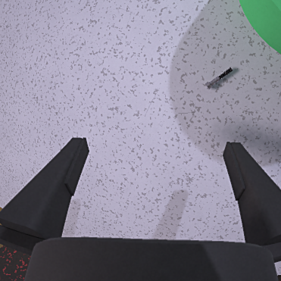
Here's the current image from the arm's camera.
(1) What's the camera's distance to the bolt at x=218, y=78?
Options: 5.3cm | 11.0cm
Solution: 11.0cm
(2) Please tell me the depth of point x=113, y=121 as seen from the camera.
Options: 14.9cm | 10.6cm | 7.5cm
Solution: 14.9cm
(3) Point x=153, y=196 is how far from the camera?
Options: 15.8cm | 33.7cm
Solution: 15.8cm
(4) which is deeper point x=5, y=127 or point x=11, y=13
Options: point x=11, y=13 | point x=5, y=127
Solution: point x=5, y=127
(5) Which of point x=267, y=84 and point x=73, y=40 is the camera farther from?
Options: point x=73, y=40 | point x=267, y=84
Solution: point x=73, y=40
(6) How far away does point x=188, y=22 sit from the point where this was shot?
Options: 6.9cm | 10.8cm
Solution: 10.8cm
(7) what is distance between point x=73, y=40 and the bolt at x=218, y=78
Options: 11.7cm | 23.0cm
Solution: 11.7cm
